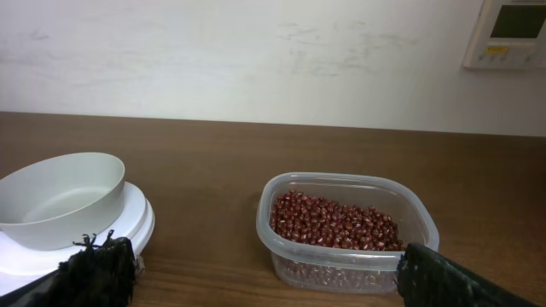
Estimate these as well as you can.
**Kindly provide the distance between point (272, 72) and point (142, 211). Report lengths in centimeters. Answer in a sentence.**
The estimated distance from point (142, 211) to point (272, 72) is 38.2 centimeters.

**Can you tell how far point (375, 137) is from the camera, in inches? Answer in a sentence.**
Point (375, 137) sits 22.5 inches from the camera.

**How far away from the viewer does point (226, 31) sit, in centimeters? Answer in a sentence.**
From where the picture was taken, point (226, 31) is about 54.4 centimeters away.

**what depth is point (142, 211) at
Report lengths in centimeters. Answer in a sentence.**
Seen from the camera, point (142, 211) lies at a depth of 31.2 centimeters.

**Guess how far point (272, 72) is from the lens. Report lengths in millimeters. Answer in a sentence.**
Point (272, 72) lies at roughly 574 millimeters from the camera.

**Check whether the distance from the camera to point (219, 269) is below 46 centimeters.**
Yes

